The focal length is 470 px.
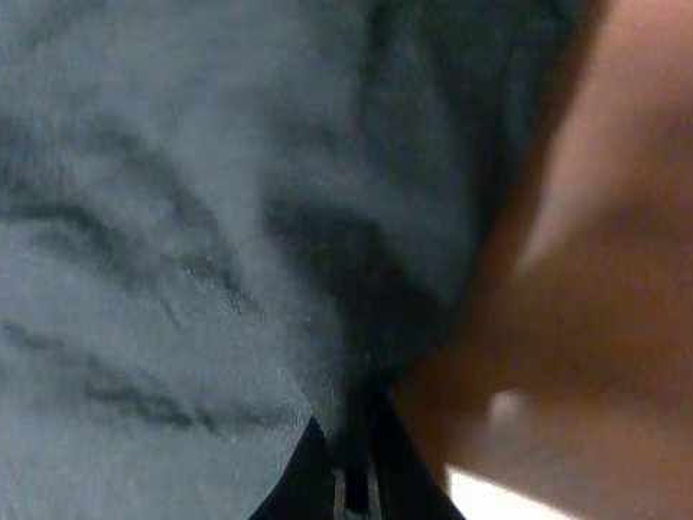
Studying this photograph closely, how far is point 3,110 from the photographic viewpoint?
152 millimetres

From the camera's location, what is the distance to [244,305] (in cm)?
10.9

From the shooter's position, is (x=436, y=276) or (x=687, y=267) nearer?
(x=687, y=267)

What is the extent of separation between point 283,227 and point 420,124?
0.118ft

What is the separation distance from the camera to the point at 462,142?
0.083 metres

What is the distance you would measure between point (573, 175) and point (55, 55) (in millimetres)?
144

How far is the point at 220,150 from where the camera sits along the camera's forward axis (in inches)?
4.36

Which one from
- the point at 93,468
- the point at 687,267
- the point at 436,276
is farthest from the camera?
the point at 93,468

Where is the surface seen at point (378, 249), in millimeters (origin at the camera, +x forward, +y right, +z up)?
(93, 6, 2)

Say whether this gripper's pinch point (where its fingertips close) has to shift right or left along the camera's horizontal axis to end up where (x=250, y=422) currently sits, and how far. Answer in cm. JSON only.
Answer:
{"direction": "left", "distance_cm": 2.4}

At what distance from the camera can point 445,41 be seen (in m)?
0.081

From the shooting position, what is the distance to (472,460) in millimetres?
89

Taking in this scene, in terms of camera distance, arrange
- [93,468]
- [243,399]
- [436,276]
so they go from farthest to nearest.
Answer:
[93,468] > [243,399] > [436,276]

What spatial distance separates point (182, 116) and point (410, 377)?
0.083 m

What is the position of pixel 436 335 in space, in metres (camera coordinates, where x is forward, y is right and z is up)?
(0.090, 0.017, -0.015)

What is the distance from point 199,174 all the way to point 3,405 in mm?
118

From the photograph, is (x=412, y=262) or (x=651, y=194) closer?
(x=651, y=194)

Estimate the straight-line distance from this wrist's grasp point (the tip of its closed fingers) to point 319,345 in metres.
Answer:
0.018

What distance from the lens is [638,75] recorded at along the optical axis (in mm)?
67

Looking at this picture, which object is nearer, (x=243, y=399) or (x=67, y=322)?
(x=243, y=399)

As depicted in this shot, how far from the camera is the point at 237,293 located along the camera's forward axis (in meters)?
0.110

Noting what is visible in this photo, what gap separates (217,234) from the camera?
0.113 m

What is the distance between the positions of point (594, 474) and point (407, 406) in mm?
34

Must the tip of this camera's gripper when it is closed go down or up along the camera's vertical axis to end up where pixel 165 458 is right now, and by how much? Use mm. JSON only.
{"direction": "down", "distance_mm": 19}

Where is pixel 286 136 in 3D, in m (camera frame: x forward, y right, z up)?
(0.101, -0.013, 0.027)

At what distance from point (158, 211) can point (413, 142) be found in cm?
7.3

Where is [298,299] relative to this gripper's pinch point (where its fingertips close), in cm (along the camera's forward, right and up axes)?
(0.4, -1.1, 2.6)
